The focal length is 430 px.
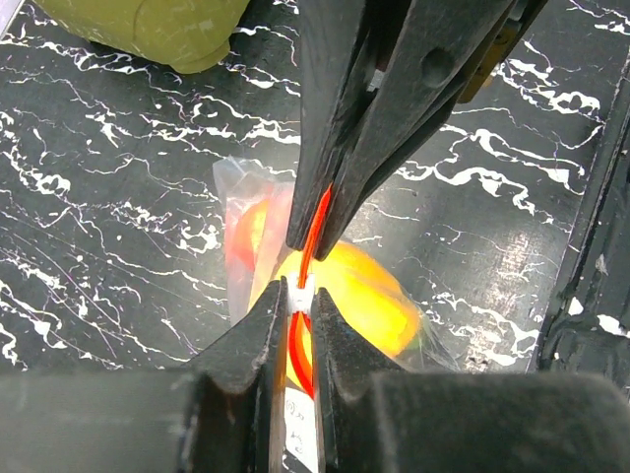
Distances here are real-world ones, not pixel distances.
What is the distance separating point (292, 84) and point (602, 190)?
12.62 inches

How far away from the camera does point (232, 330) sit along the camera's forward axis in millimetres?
101

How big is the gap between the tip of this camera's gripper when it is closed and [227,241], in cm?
28.7

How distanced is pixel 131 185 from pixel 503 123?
391 millimetres

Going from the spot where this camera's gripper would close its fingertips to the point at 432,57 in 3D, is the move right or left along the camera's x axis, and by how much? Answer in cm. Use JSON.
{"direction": "right", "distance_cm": 3.4}

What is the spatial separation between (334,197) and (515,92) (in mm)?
370

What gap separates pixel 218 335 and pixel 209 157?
18.7cm

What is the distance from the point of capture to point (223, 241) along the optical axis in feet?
1.403

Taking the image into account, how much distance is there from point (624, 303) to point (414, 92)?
1.199 ft

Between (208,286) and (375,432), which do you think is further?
(208,286)

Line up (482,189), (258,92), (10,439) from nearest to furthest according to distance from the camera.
(10,439) < (482,189) < (258,92)

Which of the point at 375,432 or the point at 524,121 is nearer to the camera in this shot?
the point at 375,432

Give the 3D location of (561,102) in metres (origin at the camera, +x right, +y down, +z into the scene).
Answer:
(0.240, -0.130, 0.417)

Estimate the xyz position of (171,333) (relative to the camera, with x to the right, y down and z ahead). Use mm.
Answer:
(-141, 96, 414)

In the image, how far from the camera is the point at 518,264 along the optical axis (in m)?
0.386

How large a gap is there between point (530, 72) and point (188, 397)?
1.592 ft

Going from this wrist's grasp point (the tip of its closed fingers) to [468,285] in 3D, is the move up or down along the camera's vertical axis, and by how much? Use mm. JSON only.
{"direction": "down", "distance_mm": 24}

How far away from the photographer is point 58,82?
0.508m

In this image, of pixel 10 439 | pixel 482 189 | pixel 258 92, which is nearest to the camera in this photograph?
pixel 10 439

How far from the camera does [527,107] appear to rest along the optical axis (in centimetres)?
42.0

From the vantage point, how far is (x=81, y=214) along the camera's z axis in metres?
0.460

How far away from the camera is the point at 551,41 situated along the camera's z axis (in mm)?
433

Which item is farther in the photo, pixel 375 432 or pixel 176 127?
pixel 176 127

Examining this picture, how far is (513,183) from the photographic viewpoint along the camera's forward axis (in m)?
0.404

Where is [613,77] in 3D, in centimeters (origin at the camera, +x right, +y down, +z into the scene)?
(28.9, -15.4, 41.5)

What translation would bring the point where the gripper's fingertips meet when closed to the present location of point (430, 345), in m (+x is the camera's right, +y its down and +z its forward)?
(0.106, 0.075, 0.225)

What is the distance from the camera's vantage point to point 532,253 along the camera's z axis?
38.7 centimetres
